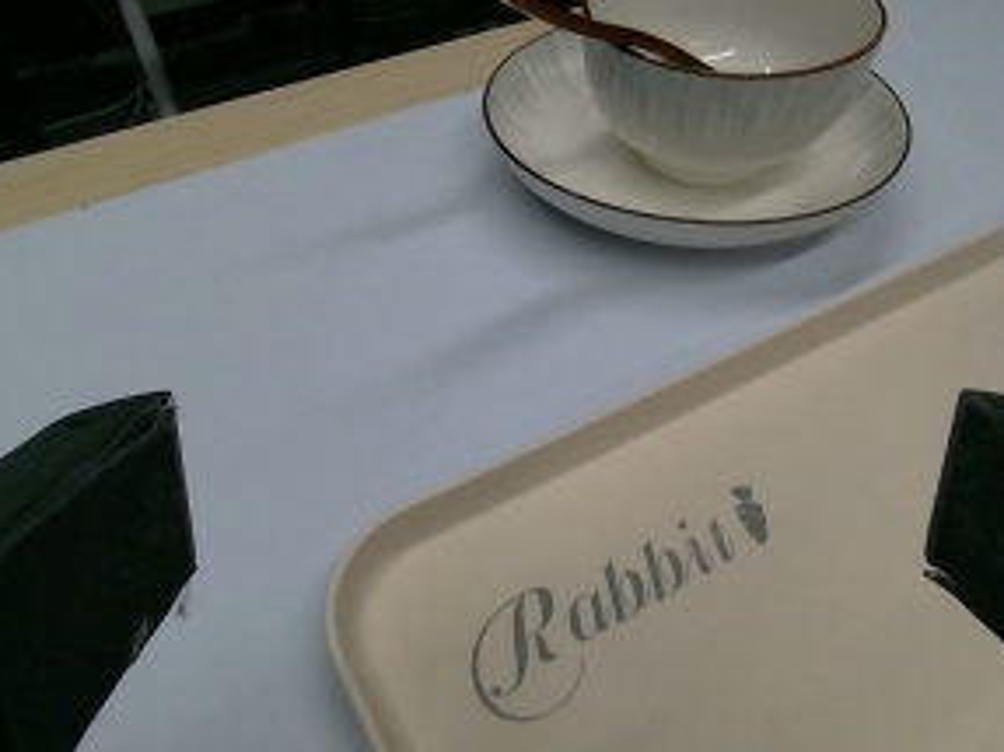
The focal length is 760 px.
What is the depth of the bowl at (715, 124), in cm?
28.0
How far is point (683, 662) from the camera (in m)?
0.196
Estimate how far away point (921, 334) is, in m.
0.275
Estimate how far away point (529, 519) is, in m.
0.224
